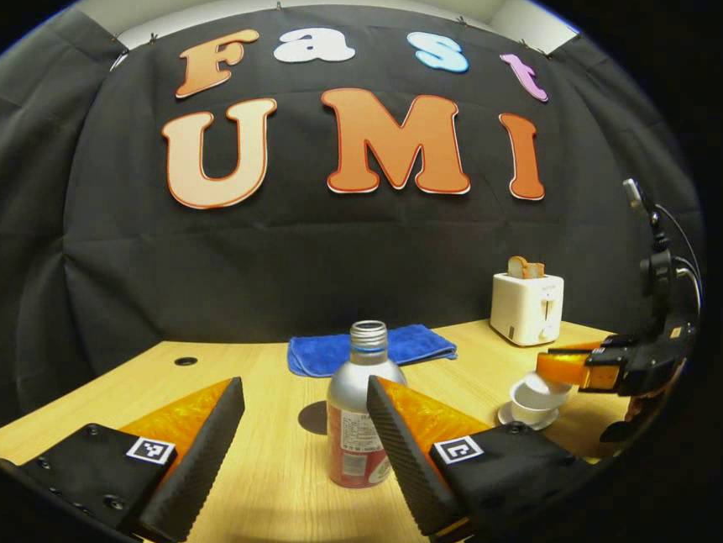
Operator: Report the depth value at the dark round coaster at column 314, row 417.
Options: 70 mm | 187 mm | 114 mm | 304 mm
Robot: 304 mm
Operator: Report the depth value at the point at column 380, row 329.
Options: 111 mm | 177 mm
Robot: 177 mm
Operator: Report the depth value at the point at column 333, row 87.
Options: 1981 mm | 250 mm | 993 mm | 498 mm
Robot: 498 mm
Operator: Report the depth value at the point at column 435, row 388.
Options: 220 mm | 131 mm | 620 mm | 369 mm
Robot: 369 mm
